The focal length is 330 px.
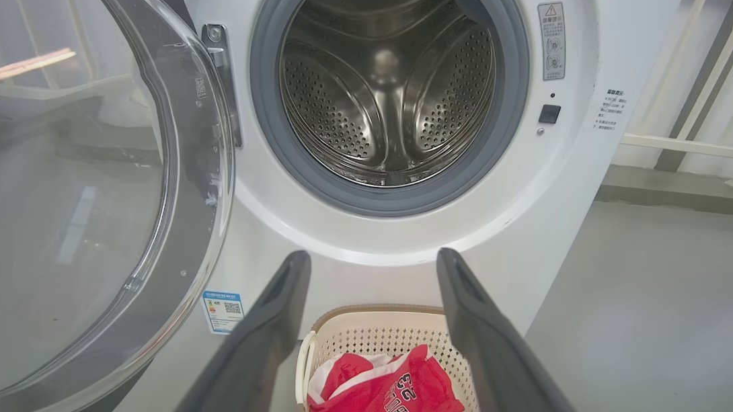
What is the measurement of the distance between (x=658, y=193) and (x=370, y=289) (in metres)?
1.424

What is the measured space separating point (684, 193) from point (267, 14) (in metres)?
1.714

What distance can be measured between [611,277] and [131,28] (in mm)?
1122

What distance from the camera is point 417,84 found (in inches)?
16.96

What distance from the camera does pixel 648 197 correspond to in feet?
4.317

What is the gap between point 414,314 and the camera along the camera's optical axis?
1.835ft

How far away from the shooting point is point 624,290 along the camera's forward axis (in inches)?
33.18

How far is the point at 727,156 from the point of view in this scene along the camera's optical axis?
4.669 ft

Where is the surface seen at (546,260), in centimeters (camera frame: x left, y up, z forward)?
(-27.8, -8.4, 50.4)

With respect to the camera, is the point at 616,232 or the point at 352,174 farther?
the point at 616,232

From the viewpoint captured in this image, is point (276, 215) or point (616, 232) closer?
point (276, 215)

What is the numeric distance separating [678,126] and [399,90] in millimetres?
1652

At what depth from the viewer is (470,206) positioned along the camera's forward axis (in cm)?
48.2

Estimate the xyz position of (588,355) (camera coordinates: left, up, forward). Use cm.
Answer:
(-45.7, -30.8, 66.2)

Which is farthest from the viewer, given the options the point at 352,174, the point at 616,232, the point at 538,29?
the point at 616,232

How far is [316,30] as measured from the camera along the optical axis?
1.323ft

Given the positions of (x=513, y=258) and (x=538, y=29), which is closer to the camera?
(x=538, y=29)

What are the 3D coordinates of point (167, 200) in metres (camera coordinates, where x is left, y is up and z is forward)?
(0.190, 0.005, 0.314)

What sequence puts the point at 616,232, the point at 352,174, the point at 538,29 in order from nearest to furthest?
the point at 538,29 < the point at 352,174 < the point at 616,232

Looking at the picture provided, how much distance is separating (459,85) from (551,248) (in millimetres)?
283

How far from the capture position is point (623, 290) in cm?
84.2

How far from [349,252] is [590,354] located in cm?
55.9

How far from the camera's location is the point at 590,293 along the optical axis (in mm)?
825
